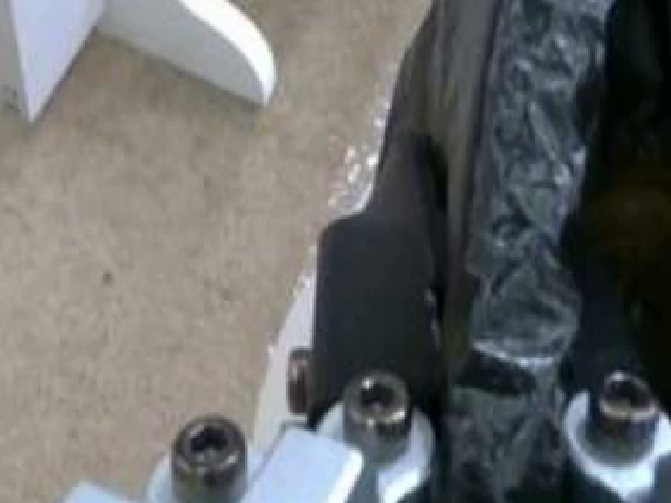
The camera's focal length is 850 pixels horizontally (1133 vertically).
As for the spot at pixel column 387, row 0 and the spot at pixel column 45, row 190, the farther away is the spot at pixel column 387, row 0.
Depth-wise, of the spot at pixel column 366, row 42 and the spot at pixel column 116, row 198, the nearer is the spot at pixel column 116, row 198.
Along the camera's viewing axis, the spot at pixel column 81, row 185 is 61.2 cm out.
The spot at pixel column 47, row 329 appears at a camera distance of 56.4 cm.
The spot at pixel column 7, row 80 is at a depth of 57.9 cm.
